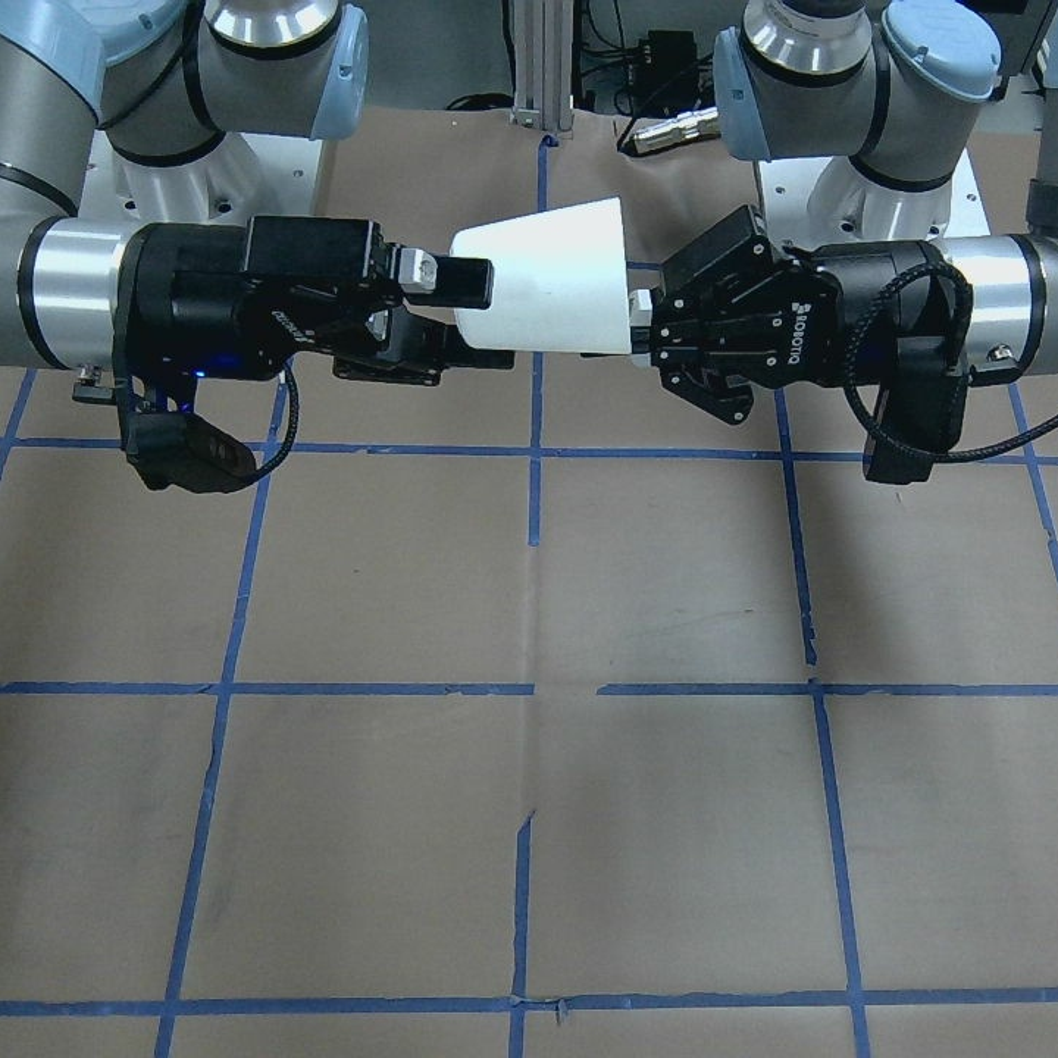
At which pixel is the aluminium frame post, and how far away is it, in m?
(541, 30), 1.092 m
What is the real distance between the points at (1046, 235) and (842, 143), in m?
0.490
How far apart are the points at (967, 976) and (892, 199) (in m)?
0.728
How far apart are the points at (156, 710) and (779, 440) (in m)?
0.601
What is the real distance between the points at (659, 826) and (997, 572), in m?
0.391
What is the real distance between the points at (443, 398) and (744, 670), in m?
0.392
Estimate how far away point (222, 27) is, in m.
0.883
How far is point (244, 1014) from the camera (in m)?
0.719
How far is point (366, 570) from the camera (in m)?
0.900
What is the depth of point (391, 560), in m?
0.907
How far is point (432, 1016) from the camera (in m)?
0.725
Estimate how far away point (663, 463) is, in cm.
97.1
